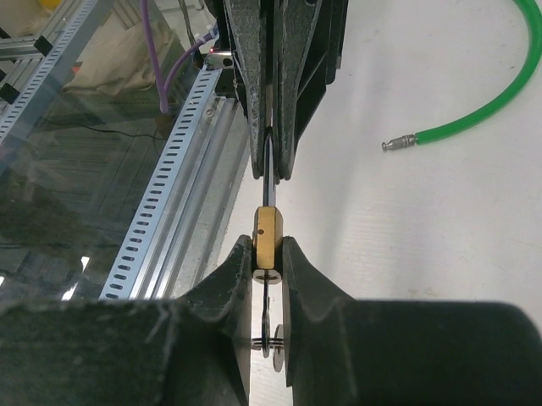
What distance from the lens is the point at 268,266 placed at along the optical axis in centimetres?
12.4

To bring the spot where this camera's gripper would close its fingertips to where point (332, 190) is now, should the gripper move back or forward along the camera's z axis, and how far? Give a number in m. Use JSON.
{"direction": "forward", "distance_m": 0.193}

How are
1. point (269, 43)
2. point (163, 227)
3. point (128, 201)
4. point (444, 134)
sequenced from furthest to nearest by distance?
point (128, 201), point (163, 227), point (444, 134), point (269, 43)

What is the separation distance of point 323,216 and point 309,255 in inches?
1.65

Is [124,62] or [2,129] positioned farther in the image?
[124,62]

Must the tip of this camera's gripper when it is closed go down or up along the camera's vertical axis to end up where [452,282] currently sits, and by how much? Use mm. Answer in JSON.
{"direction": "down", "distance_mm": 47}

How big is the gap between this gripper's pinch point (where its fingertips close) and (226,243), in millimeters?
204

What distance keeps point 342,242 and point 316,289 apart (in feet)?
0.774

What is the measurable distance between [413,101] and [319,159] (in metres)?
0.124

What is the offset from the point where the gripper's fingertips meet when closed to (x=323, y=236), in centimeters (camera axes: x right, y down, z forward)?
(5.1, 1.3, 17.4)

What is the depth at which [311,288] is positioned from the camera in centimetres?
8.7

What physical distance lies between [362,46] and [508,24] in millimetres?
164

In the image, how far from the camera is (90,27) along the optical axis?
0.683m

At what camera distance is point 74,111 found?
70.6 centimetres

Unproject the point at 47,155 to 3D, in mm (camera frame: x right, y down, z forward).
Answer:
(-386, -86, 561)

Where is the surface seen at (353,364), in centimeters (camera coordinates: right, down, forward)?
(0.8, 1.6, 3.3)

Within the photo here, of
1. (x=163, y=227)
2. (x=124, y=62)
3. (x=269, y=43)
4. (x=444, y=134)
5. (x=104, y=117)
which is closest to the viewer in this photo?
(x=269, y=43)

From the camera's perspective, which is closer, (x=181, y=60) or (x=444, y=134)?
(x=444, y=134)

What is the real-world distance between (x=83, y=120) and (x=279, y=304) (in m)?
0.610

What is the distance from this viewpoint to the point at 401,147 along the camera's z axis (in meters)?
0.342

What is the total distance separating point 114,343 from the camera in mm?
32

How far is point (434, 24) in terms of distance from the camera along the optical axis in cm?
40.9

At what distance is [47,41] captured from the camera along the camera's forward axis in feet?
2.114

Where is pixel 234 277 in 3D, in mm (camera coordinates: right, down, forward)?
(-11, 21, 96)

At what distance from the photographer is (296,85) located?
0.485 ft

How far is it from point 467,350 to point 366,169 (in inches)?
12.82

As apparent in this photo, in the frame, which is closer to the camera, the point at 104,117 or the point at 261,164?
the point at 261,164
